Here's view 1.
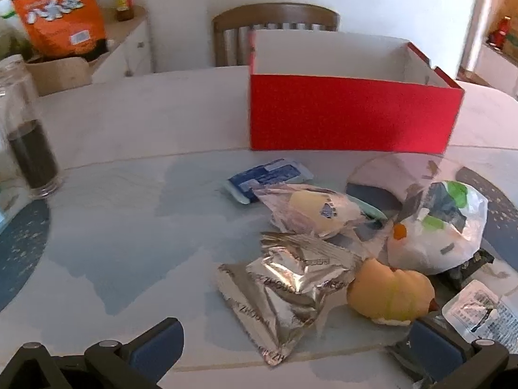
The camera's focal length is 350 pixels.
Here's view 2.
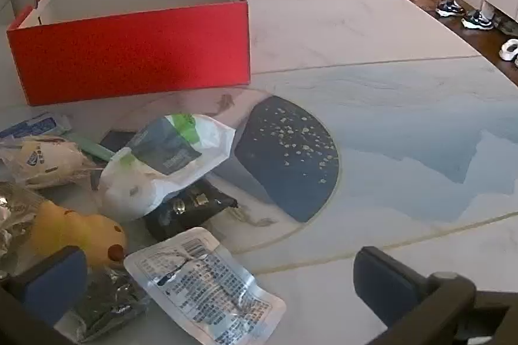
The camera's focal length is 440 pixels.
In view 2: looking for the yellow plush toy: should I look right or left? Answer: left
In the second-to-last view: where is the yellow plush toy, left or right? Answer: right
